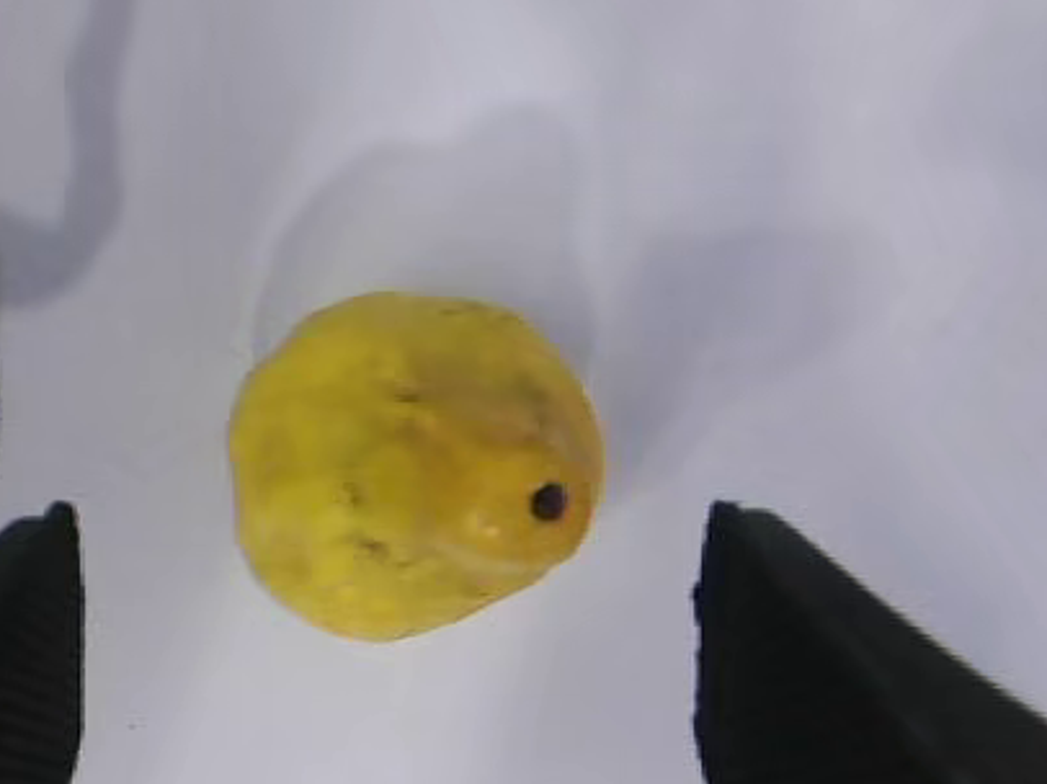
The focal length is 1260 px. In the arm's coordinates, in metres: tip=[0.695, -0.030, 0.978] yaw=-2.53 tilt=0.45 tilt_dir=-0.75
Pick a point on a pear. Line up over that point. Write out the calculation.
Pear: at (419, 465)
Where the gripper would land: (435, 478)
Offset right in the picture ≈ -0.002 m
Offset up in the picture ≈ 0.002 m
Picture right, in the arm's axes = (cos(yaw), sin(yaw)) = (cos(-2.53), sin(-2.53)) = (-0.819, -0.574)
Picture up, in the arm's axes = (-sin(yaw), cos(yaw)) = (0.574, -0.819)
Move = offset right * picture right + offset up * picture up = -0.002 * (-0.819, -0.574) + 0.002 * (0.574, -0.819) = (0.003, 0.000) m
New position = tip + move = (0.695, -0.030) + (0.003, 0.000) = (0.698, -0.030) m
Distance to move = sqrt(0.003^2 + 0.000^2) = 0.003 m
Lined up before the move (within 0.02 m)? 0.003 < 0.02, so yes
